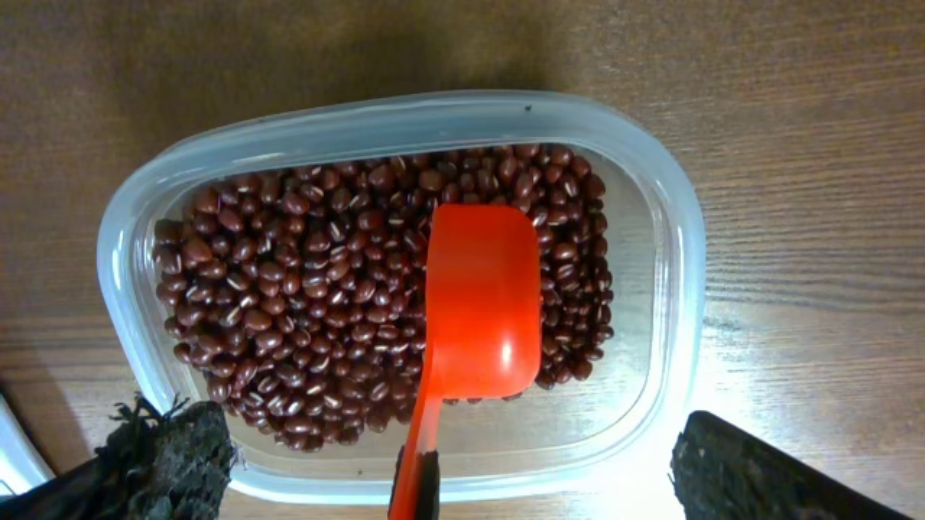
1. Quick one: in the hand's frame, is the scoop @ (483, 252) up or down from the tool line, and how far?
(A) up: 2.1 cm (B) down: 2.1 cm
A
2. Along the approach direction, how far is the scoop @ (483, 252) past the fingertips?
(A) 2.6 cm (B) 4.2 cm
B
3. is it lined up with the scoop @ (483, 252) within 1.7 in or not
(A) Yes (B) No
A
